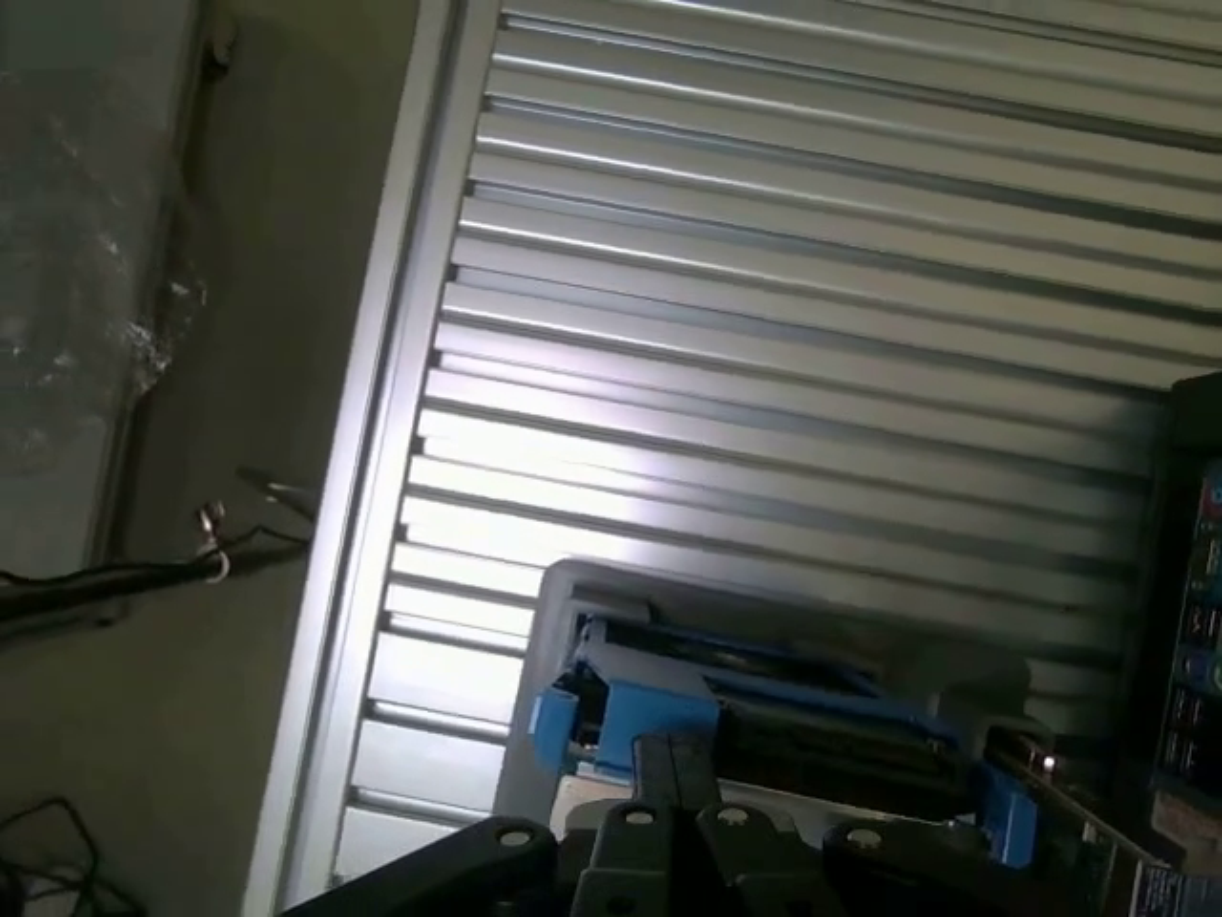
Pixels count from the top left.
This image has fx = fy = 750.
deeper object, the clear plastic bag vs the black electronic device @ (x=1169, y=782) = The clear plastic bag.
